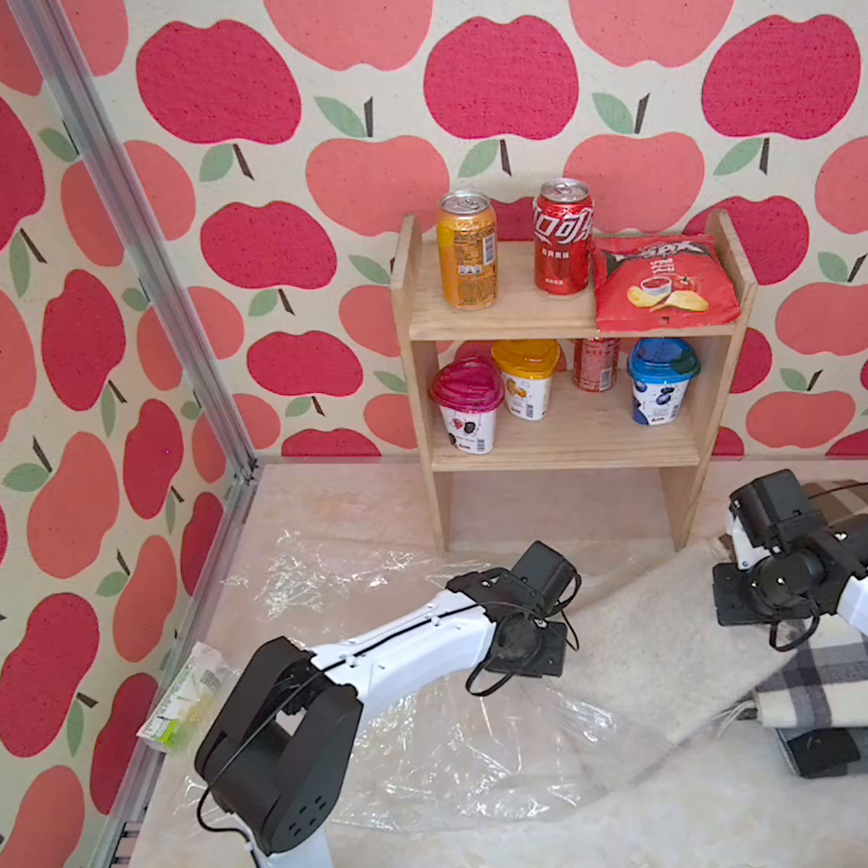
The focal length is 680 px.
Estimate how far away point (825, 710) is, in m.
0.855
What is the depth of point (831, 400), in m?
1.178
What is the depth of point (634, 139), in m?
0.871
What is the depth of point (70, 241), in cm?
81.4
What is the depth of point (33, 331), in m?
0.742
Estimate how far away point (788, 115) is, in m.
0.853
